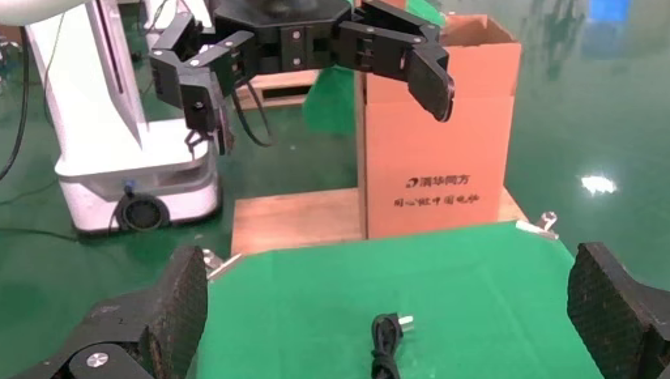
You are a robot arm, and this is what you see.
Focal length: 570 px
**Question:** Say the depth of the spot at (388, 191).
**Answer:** Close to 1.64 metres.

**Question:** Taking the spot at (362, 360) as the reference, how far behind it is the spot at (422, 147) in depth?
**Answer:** The spot at (422, 147) is 0.83 metres farther back.

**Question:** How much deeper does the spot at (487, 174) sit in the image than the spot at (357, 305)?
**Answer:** Roughly 0.79 metres.

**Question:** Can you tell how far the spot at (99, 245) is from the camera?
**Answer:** Maybe 2.31 metres.

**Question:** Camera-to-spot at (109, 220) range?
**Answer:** I'd estimate 2.32 metres.

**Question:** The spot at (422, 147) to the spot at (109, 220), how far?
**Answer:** The distance is about 1.39 metres.

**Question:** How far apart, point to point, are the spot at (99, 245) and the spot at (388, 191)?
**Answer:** About 1.30 metres.

